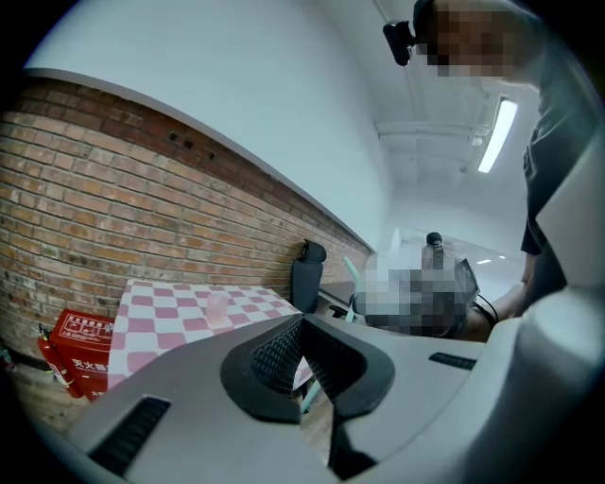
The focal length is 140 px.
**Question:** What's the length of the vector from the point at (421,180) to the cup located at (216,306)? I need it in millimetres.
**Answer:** 3830 millimetres

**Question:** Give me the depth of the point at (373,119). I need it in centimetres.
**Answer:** 131.2 centimetres

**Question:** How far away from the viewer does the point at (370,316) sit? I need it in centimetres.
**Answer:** 14.5 centimetres

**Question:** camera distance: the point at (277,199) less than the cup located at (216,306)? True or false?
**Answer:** False

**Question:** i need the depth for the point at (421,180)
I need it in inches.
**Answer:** 95.3 inches

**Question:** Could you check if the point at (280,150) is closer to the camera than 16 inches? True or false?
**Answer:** False

